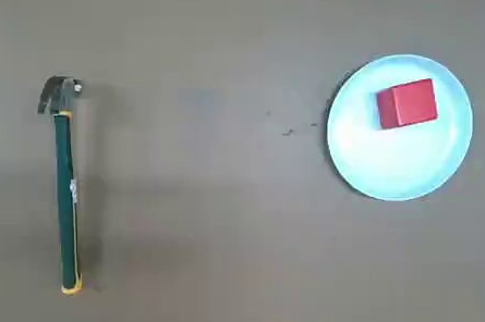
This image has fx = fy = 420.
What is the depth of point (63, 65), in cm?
54.8
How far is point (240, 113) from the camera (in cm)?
55.3
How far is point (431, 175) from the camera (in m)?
0.55
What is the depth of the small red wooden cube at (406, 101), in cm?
50.2
